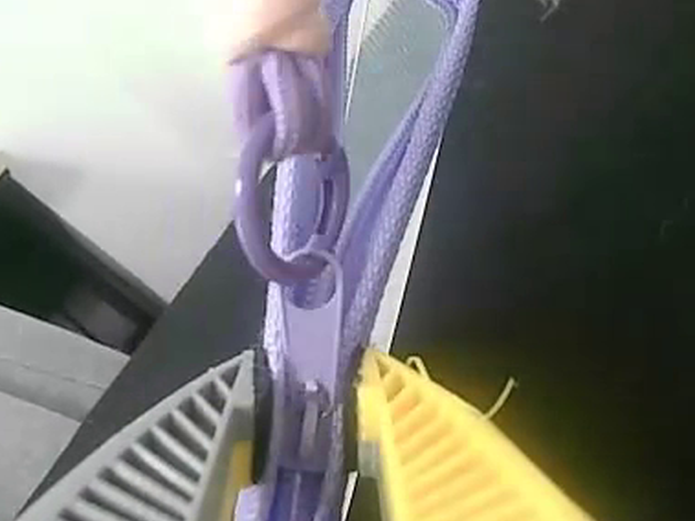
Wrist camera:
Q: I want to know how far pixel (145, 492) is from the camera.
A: 0.095 meters
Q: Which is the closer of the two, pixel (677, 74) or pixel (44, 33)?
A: Pixel (677, 74)
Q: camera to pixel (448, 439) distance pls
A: 0.104 meters
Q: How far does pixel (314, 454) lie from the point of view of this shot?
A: 0.137 meters
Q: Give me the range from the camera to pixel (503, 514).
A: 0.091 meters
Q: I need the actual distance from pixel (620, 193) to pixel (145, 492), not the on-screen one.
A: 0.256 meters
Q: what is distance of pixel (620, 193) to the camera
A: 0.312 meters
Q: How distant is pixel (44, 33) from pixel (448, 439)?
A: 1.411 meters
